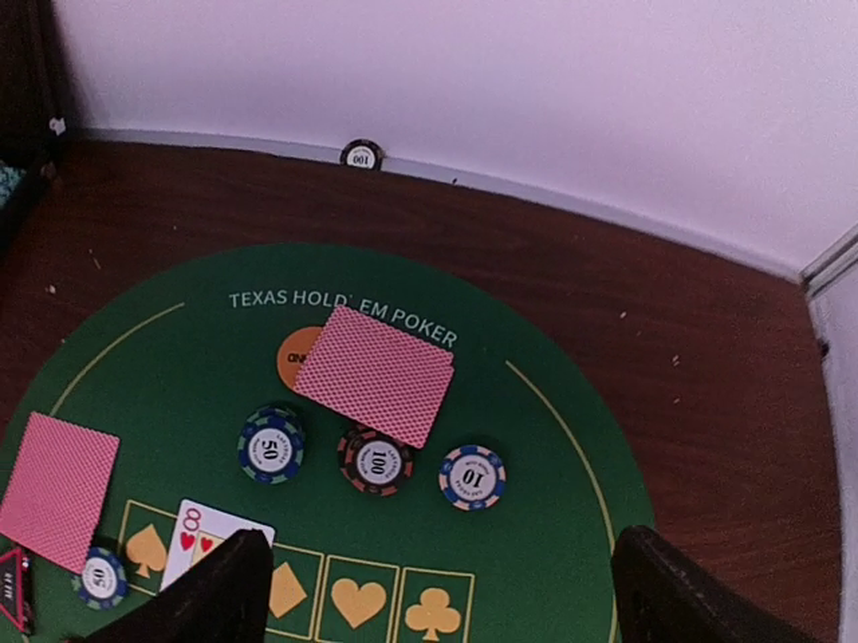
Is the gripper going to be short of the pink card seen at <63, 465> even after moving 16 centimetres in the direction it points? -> nope
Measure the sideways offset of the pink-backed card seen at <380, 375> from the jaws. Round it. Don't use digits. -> four centimetres to the left
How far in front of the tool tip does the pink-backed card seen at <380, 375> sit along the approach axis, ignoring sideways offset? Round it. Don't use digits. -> nineteen centimetres
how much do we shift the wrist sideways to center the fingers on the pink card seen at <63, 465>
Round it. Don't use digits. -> twenty-five centimetres to the left
